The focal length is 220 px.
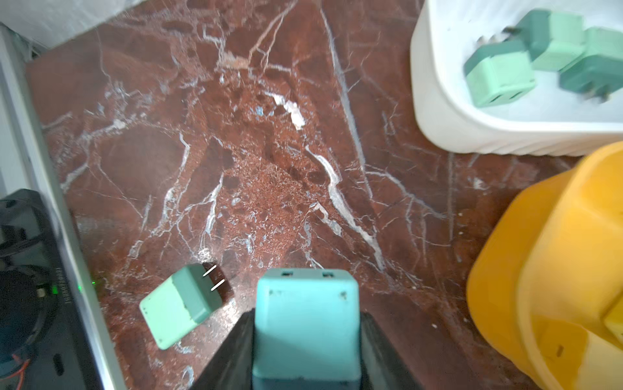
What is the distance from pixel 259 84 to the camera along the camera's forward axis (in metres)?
0.232

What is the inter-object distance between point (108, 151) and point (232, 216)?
0.147 metres

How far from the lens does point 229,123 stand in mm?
224

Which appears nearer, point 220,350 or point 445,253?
point 220,350

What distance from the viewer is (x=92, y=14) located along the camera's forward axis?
0.297 meters

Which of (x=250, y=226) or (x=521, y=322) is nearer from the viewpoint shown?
(x=521, y=322)

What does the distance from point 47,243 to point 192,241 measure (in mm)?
132

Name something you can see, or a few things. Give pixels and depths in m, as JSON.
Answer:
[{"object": "white bin", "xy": [438, 111], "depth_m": 0.170}, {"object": "teal plug", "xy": [305, 300], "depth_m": 0.078}, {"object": "worktop", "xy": [270, 168], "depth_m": 0.212}]

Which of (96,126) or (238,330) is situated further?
(96,126)

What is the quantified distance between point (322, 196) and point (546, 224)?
14.7 cm

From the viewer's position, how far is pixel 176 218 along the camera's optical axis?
0.205 m

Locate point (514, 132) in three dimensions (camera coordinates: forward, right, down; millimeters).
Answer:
(143, 138, -39)

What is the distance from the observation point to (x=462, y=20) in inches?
9.05

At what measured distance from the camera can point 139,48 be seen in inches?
9.76

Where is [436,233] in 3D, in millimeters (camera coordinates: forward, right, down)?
(193, 117, 31)

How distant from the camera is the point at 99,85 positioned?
0.788 ft

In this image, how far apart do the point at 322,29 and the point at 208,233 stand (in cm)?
23.5

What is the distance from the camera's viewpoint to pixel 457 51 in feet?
0.746
